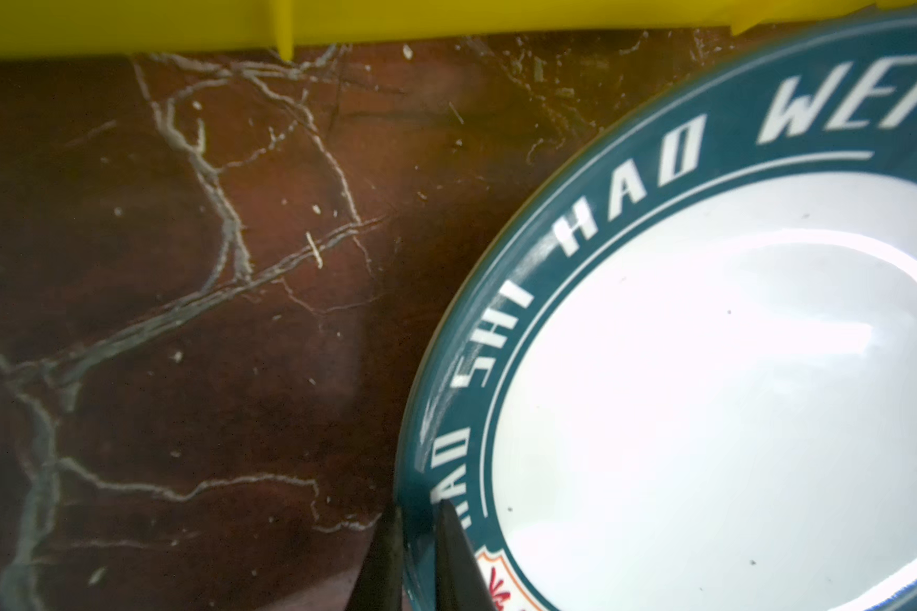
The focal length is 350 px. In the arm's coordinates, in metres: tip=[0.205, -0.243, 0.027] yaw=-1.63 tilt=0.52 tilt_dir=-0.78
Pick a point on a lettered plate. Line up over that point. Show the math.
Lettered plate: pixel (664, 428)
Where the gripper would land: (416, 519)
Offset right in the image ≈ 0.080 m
Offset up in the image ≈ 0.016 m
Image right, in the arm's axes = (cos(yaw), sin(yaw)) = (cos(-1.63), sin(-1.63)) = (-0.059, -0.998)
Image up, in the arm's axes = (-sin(yaw), cos(yaw)) = (0.998, -0.059)
Move = offset right · image right + offset up · image up = 0.080 · (-0.059, -0.998) + 0.016 · (0.998, -0.059) = (0.011, -0.081) m
New position = tip + move = (0.205, -0.243) + (0.011, -0.081) = (0.216, -0.324) m
Length of the move = √(0.011² + (-0.081)²) = 0.082 m
Lined up before moving (within 0.02 m)? 0.082 ≥ 0.02, so no
